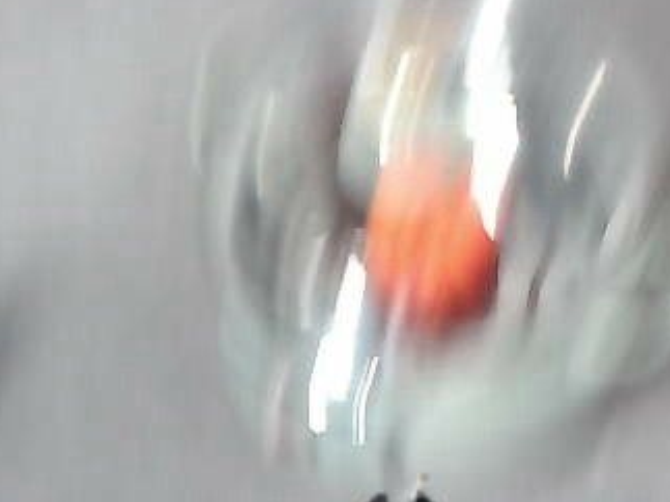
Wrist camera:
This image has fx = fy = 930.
From the look of it, point [370, 239] is 22.5 in from the camera.
The actual distance between point [233, 15] and point [9, 32] is close to 7.6 in.
From the lens, point [326, 220] is about 23.3 in away.
From point [403, 233] to point [164, 233] it is 9.1 in.
The depth of point [233, 15] is 31.5 in.
Out of point [9, 32] and point [164, 233], closest to the camera is point [164, 233].
